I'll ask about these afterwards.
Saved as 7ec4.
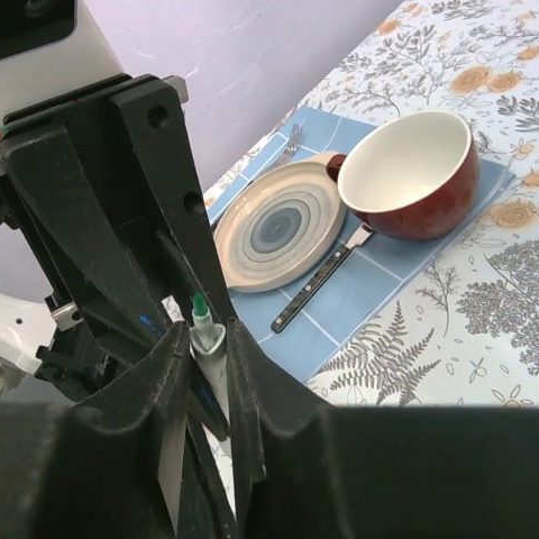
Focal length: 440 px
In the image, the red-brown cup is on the right.
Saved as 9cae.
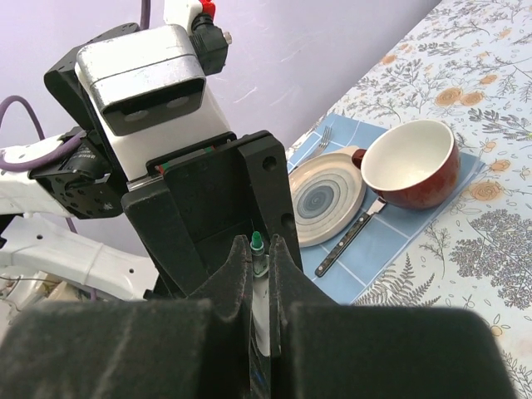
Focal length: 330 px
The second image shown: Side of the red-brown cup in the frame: right.
